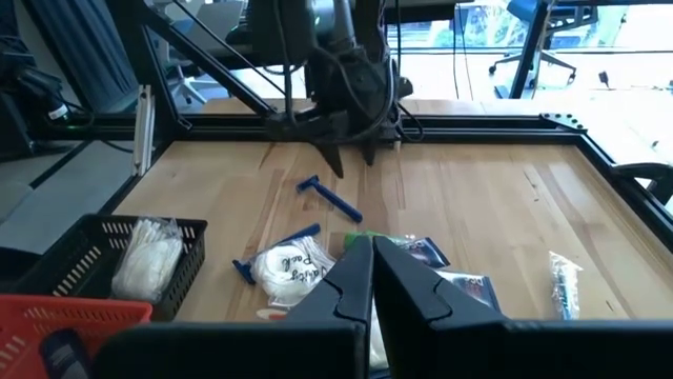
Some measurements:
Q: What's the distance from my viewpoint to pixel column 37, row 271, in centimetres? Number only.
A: 33.5
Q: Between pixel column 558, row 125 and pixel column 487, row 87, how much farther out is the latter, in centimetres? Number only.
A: 221.5
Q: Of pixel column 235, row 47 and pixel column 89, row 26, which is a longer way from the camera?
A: pixel column 89, row 26
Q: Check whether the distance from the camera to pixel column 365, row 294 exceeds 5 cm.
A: yes
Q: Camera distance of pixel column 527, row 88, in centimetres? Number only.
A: 258.5
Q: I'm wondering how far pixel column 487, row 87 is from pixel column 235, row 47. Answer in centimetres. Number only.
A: 250.8
